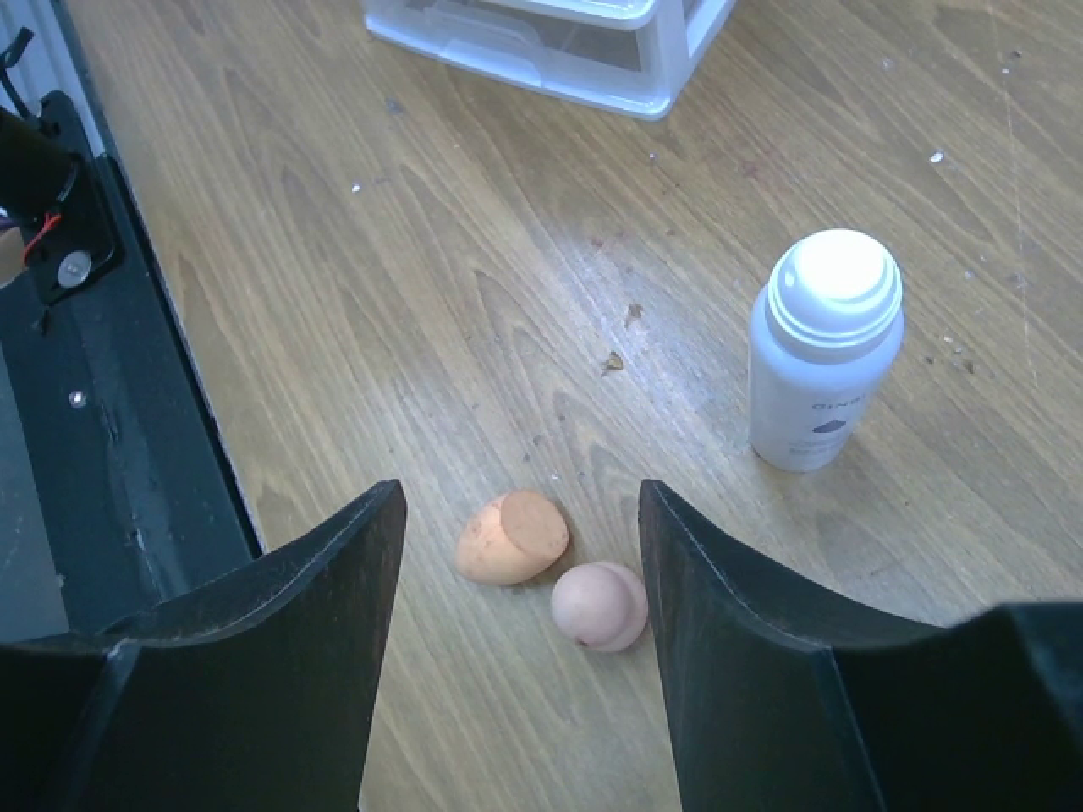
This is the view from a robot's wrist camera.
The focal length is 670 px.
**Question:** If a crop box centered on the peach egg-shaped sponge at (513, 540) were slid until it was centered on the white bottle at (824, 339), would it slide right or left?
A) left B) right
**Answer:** B) right

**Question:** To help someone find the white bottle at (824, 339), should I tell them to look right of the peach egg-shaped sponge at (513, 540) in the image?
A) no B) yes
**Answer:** B) yes

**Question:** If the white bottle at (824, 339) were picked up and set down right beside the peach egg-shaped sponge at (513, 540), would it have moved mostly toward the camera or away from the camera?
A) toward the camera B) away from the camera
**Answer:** B) away from the camera

